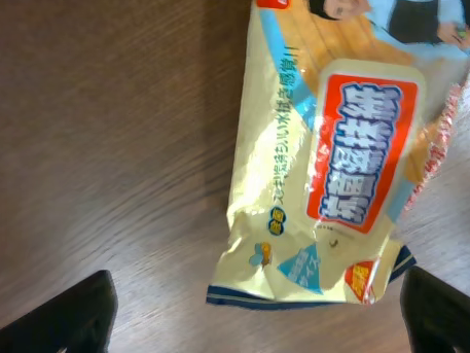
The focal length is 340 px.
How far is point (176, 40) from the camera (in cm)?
18.0
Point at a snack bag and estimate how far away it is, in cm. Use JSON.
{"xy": [361, 48], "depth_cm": 15.7}
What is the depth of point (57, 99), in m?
0.184
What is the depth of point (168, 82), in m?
0.189
